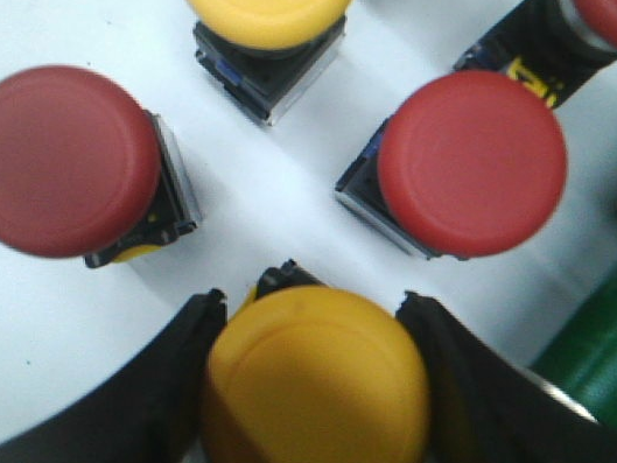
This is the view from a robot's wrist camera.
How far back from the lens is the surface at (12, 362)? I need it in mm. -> 182 mm
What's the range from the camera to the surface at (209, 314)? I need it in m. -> 0.114 m
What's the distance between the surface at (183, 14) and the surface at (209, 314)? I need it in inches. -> 4.5 in
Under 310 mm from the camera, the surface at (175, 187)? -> yes
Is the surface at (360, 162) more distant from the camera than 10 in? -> no
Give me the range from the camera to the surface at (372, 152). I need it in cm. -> 15.6 cm
